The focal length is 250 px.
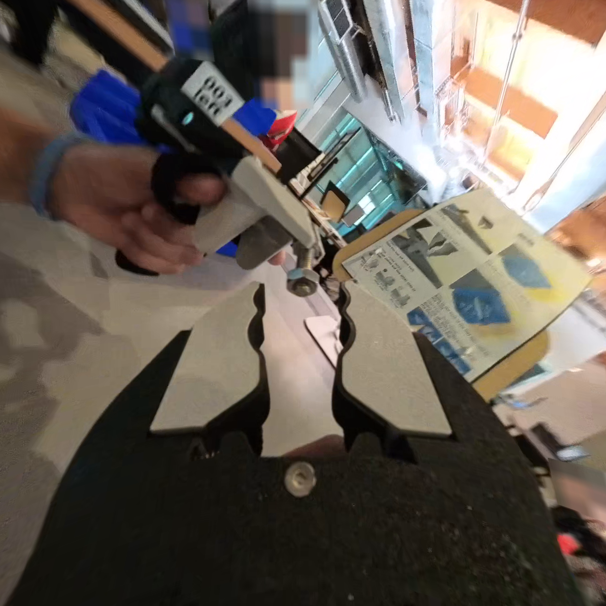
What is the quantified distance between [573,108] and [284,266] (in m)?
3.360

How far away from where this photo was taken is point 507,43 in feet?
9.501

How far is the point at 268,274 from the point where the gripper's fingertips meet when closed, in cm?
41.7

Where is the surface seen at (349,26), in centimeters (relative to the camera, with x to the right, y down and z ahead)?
(74.8, -447.7, 411.5)

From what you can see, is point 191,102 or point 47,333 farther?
point 47,333

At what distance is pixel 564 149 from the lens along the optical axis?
104.65 inches

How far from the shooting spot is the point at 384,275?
0.461 metres

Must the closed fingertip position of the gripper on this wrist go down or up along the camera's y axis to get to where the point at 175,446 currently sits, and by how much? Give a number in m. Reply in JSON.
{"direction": "down", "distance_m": 0.042}

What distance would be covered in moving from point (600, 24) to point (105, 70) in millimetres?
3735

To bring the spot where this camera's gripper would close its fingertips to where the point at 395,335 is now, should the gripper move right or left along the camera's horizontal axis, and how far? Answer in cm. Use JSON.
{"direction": "right", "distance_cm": 3.4}

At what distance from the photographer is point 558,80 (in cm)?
274.1

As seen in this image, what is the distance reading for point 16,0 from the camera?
0.856 meters

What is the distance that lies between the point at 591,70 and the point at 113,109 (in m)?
3.311

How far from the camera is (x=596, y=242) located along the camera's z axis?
3.723 metres

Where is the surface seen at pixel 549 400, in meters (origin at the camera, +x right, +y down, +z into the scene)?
(4.278, 1.689, 4.410)

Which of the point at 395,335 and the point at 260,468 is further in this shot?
the point at 395,335

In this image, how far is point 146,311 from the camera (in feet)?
0.837

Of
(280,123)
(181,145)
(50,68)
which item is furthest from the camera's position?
(50,68)

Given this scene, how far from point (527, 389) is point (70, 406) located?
21.128ft

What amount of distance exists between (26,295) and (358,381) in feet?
0.815

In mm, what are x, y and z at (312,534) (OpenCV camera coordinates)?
(2, 39, 42)

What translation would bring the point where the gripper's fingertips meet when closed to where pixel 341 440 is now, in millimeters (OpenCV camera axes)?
(23, 89, 5)

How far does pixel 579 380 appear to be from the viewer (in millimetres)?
4236

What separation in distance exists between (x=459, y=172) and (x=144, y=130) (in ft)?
18.642

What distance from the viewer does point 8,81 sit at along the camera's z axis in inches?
13.42

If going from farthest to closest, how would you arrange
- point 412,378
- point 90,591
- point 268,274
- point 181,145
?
point 268,274, point 181,145, point 412,378, point 90,591
